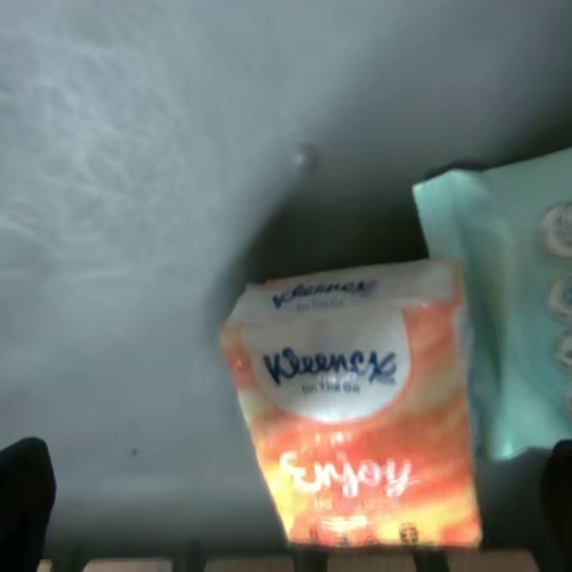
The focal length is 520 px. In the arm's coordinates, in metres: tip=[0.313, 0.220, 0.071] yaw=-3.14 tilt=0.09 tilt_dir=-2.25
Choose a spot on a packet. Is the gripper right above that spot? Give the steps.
Packet: pixel (343, 339)
Spot straight below the gripper: (282, 395)
Offset right in the picture ≈ 0.013 m
Offset up in the picture ≈ 0.015 m
Picture right, in the arm's axes = (cos(yaw), sin(yaw)) = (cos(-3.14), sin(-3.14)) = (-1.000, -0.002)
Picture up, in the arm's axes = (-sin(yaw), cos(yaw)) = (0.002, -1.000)
Move = offset right × picture right + offset up × picture up = 0.013 × (-1.000, -0.002) + 0.015 × (0.002, -1.000) = (-0.013, -0.015) m
New position = tip + move = (0.313, 0.220) + (-0.013, -0.015) = (0.300, 0.205) m
Distance to move = √((-0.013)² + (-0.015)²) = 0.01985 m
Lined up (within 0.02 m)? 0.01985 < 0.02, so yes
